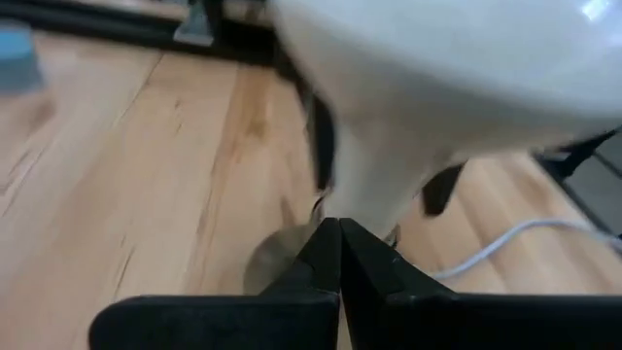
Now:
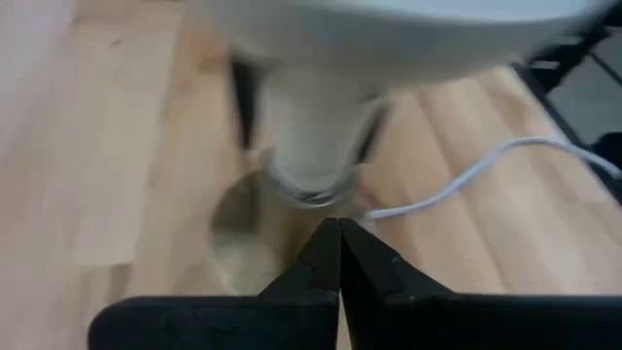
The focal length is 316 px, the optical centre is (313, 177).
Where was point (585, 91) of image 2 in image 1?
[592, 185]
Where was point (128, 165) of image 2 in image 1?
[179, 212]
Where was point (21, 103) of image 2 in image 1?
[92, 149]
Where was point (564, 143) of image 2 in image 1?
[589, 227]
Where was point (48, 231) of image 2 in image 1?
[100, 267]
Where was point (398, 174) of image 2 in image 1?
[431, 243]
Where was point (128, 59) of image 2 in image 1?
[186, 120]
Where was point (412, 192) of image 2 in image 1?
[446, 261]
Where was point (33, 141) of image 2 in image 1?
[97, 182]
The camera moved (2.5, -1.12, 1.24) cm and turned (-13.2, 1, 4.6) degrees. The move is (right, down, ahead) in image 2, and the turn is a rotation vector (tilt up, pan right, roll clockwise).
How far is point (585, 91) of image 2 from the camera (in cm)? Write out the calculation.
Match in image 1: (592, 185)
Lens distortion: small
Without the rotation = (592, 185) rotated by (13.2, -1, -4.6) degrees = (587, 89)
Shift in x = 587 - 585 = 2 px, too small to triangulate
Depth by eye ≈ 186.6 cm
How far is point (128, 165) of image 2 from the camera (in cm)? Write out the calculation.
Match in image 1: (179, 212)
Lens distortion: small
Without the rotation = (179, 212) rotated by (13.2, -1, -4.6) degrees = (173, 150)
Shift in x = 173 - 128 = 45 px
Pixels from centre = 173 - 313 = -140 px
Depth = (focal length · move right - pixels from centre · move ahead) / shift = (316 · 2.5 - (-140) · 1.24) / 45 = (790 - (-173.6)) / 45 = 963.6 / 45 = 21.4 cm
